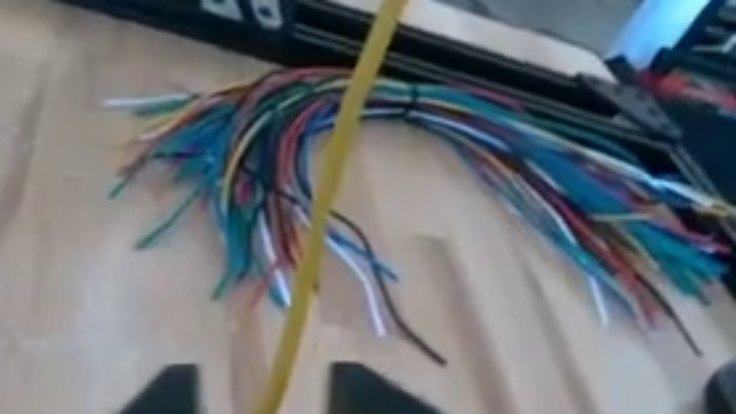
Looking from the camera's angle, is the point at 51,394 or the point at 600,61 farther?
the point at 600,61

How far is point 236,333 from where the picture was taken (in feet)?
1.073

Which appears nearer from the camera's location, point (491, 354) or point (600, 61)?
point (491, 354)

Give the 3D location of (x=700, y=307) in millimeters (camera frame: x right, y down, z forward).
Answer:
(171, 55, 498)

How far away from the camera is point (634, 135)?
60.2cm

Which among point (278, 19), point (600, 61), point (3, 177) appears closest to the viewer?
point (3, 177)

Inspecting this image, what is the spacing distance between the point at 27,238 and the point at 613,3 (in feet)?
11.775

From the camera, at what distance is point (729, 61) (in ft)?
11.183

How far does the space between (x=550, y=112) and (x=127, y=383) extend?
370mm

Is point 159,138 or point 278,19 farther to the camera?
point 278,19

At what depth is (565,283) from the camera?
0.461 metres

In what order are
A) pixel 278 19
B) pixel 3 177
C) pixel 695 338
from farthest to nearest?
pixel 278 19 → pixel 695 338 → pixel 3 177

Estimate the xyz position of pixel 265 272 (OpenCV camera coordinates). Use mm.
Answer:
(-44, 28, 360)

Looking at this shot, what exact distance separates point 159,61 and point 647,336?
0.938 feet

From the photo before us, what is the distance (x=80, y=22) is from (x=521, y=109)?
27.1 cm

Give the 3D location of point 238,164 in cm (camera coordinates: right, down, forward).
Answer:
(-6.1, -1.9, 39.5)

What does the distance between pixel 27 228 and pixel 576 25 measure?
10.362ft

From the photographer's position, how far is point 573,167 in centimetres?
53.3

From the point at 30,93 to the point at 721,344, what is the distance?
36.8 centimetres

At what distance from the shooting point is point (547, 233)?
492 mm

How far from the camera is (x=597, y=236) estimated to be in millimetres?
503

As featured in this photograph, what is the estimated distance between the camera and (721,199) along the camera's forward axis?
57.4cm

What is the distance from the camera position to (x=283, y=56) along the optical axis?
1.662 ft
